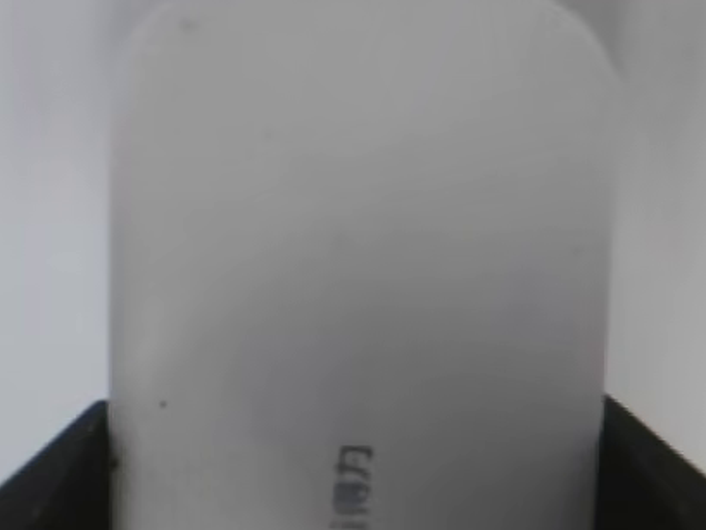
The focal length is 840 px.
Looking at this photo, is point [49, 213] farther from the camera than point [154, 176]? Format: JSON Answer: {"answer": true}
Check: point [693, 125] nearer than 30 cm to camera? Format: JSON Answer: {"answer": true}
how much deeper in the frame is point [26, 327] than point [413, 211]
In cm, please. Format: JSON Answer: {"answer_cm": 9.3}
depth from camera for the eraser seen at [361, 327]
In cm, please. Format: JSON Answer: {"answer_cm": 10.1}
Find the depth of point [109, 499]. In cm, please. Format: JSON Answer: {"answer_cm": 10.3}
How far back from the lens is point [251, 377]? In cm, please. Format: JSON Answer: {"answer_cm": 10.2}
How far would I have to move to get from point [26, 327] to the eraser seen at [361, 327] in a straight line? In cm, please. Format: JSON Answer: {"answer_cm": 11.9}
